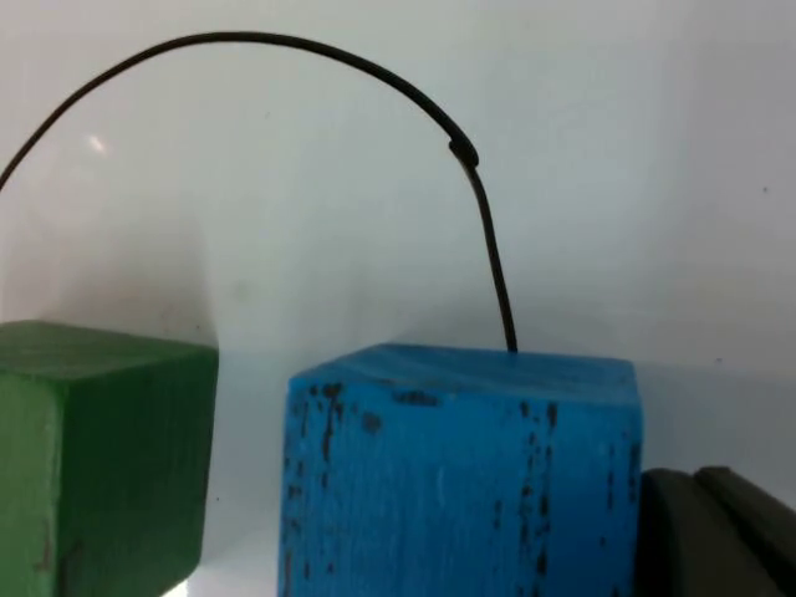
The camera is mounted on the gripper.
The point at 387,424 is 5.6 centimeters above the table.
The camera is 15.2 centimeters above the table.
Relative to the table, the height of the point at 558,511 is 5.6 centimeters.
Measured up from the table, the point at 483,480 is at 5.6 centimeters.
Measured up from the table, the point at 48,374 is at 4.8 centimeters.
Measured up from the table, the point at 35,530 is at 5.1 centimeters.
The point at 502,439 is 5.6 centimeters above the table.
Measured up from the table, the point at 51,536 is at 5.1 centimeters.
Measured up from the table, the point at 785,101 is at 0.0 centimeters.
